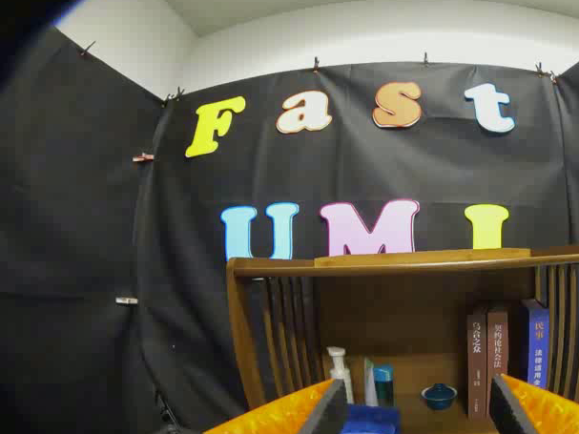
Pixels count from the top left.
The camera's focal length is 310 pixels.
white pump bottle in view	Yep.
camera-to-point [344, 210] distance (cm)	106.7
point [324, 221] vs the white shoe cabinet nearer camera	White shoe cabinet not found.
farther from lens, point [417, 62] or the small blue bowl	point [417, 62]
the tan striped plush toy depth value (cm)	No tan striped plush toy in this image.
